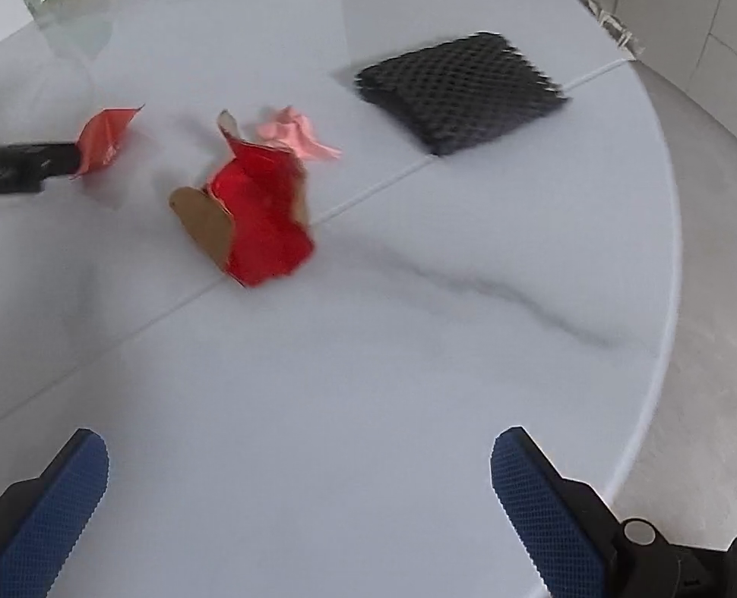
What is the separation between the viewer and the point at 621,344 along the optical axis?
22.6 centimetres

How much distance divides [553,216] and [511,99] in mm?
92

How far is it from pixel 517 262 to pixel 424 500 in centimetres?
13.5

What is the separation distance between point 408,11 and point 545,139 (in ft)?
0.671

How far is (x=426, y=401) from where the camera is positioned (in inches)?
8.61

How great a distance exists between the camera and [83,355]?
23.7cm

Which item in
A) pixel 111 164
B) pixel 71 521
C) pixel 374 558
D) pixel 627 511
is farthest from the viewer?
pixel 627 511

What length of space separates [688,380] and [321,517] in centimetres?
110.8

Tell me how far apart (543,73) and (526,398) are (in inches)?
9.56

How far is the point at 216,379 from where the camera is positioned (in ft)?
0.747

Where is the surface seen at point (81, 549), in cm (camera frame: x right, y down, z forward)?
(-14.3, 13.1, 18.4)

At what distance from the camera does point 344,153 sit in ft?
0.977

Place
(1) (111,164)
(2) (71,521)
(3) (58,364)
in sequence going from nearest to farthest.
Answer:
(2) (71,521)
(3) (58,364)
(1) (111,164)

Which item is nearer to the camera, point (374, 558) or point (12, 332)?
point (374, 558)

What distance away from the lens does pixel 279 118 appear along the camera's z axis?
0.297 metres

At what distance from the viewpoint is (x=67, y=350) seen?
0.239 m

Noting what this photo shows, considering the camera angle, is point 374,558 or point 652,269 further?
point 652,269

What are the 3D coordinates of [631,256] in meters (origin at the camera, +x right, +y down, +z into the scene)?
(0.160, -0.025, 0.251)

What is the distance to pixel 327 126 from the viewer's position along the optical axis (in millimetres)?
311

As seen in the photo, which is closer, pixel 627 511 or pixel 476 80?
pixel 476 80

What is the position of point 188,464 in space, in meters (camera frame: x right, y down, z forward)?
(-0.086, 0.081, 0.207)

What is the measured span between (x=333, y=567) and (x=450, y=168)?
0.768 feet

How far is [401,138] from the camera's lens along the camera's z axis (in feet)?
0.991
